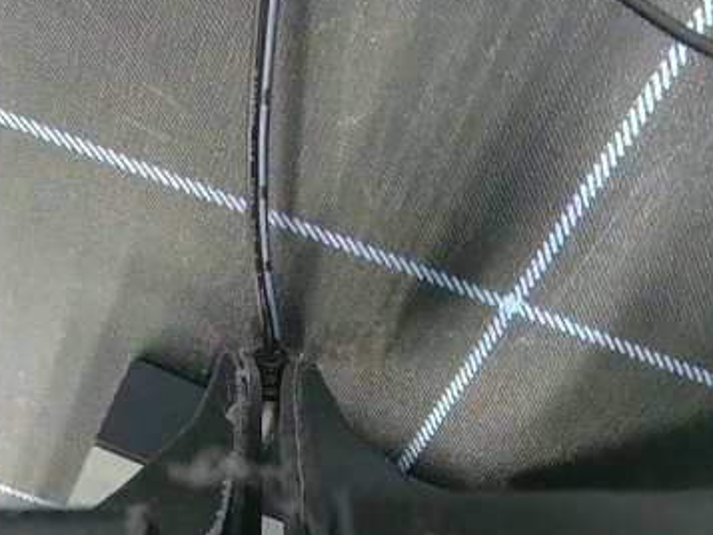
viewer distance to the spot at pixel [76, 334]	0.161 m
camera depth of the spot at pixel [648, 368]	0.152 m
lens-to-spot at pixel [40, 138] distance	0.135 m
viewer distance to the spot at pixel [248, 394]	0.118 m
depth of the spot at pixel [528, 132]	0.126 m
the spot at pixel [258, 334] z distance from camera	0.156 m
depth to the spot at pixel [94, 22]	0.122 m
